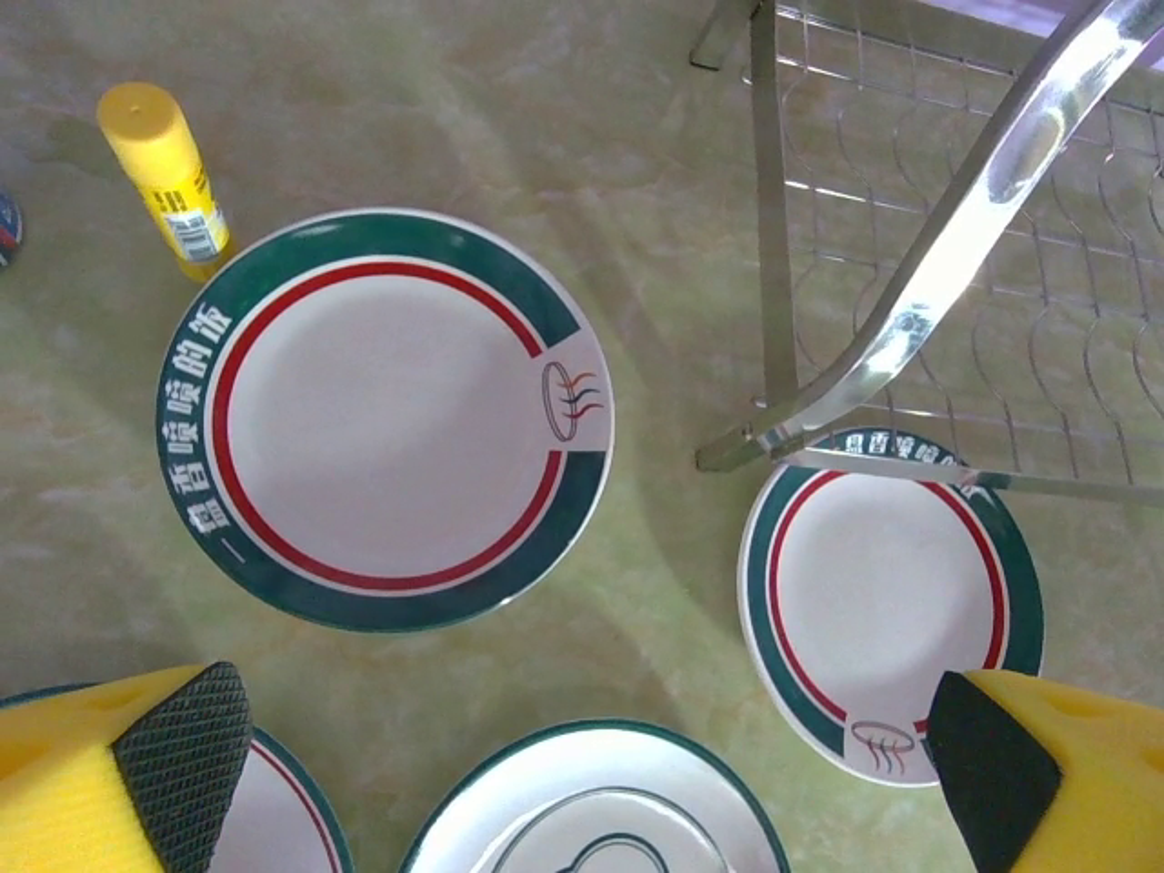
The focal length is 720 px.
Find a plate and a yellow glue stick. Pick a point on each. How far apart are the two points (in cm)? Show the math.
Plate: pixel (386, 404), depth: about 33.9 cm
Yellow glue stick: pixel (139, 117), depth: about 24.5 cm
Gap across the image: about 11.3 cm
Depth gap = 33.9 - 24.5 = 9.4 cm
Distance = sqrt(gap across the image^2 + depth gap^2) = sqrt(11.3^2 + 9.4^2) = 14.7 cm
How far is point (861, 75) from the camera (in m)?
0.458
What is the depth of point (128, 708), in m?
0.076
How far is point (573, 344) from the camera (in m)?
0.356
